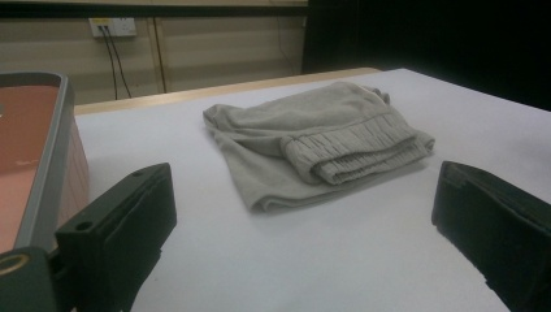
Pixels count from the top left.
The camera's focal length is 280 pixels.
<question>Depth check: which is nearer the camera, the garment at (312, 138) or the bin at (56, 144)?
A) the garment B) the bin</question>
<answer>B</answer>
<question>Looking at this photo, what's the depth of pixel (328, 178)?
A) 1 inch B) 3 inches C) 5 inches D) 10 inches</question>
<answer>D</answer>
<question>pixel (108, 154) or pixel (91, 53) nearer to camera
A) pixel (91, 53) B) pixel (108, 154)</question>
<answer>B</answer>
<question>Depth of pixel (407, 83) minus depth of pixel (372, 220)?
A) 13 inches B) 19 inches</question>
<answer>A</answer>
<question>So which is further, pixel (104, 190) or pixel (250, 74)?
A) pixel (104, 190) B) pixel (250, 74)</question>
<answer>B</answer>
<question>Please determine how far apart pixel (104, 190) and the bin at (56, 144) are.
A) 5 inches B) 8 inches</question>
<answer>A</answer>
